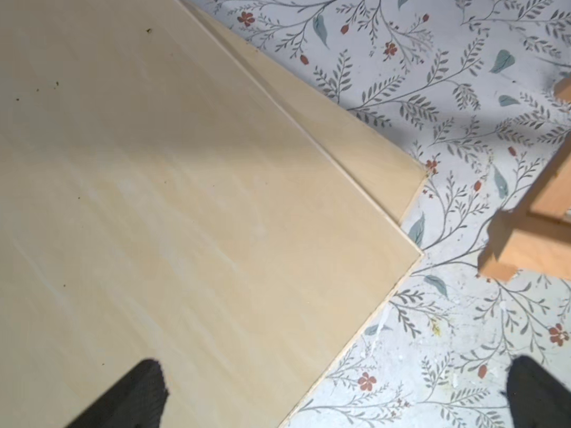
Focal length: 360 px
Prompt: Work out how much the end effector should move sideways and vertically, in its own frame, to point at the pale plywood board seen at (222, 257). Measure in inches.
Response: It's 3.0 inches to the left and 2.8 inches down in the gripper's frame.

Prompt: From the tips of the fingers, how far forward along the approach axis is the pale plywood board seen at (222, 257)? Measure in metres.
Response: That'd be 0.133 metres.

